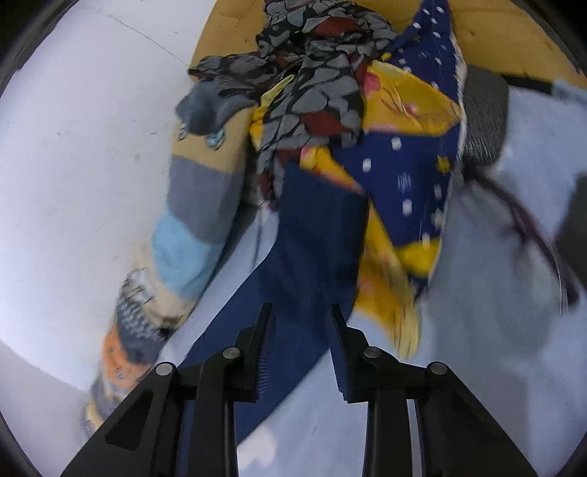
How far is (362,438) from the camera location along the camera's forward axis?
0.144 m

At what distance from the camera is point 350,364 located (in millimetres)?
73

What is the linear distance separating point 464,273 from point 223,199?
34.8cm

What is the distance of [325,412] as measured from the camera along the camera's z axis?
0.181 meters

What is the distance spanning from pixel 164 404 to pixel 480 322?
0.670 ft

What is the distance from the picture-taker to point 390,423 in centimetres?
4.4

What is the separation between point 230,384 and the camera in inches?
2.52

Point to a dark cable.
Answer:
[520,219]

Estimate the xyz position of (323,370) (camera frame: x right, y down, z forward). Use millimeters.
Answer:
(25, 123, 211)

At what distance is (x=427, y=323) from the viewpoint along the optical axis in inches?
6.55

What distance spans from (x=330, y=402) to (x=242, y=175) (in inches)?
13.23

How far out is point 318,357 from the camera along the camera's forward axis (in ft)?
0.724

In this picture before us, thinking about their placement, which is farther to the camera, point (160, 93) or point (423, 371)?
point (160, 93)

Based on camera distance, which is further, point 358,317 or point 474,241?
point 358,317

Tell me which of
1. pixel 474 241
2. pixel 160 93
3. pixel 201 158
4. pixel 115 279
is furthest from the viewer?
pixel 115 279

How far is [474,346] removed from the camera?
0.127 metres

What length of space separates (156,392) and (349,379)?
64 mm

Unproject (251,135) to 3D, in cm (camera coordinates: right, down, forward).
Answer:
(-7.2, -17.6, 31.0)
